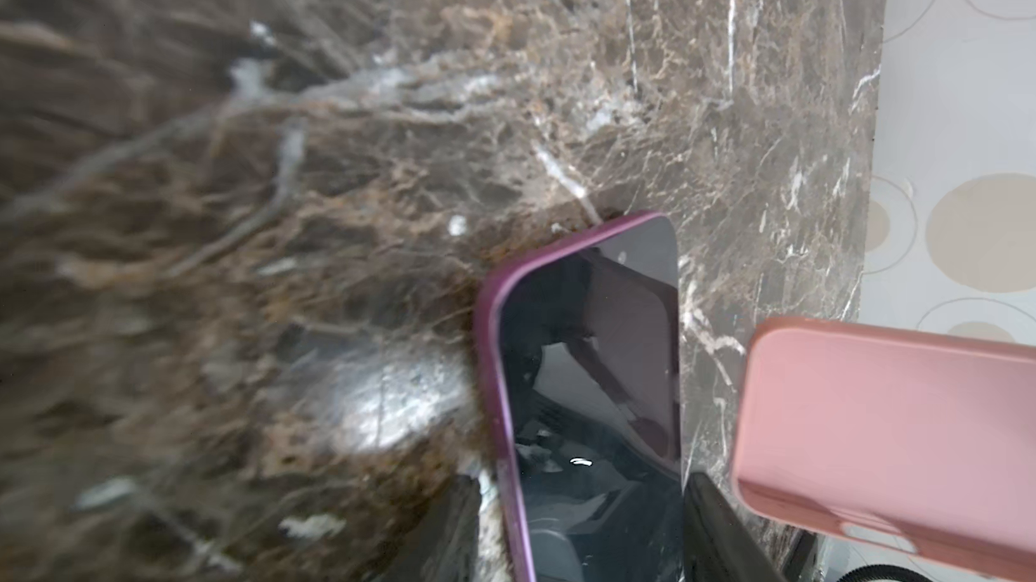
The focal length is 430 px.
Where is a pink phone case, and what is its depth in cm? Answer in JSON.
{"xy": [972, 448], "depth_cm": 14.1}
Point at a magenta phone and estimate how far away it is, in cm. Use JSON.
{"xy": [579, 305], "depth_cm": 10.5}
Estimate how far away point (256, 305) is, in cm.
6.6
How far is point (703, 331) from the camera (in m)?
0.178
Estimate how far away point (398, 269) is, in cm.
8.1
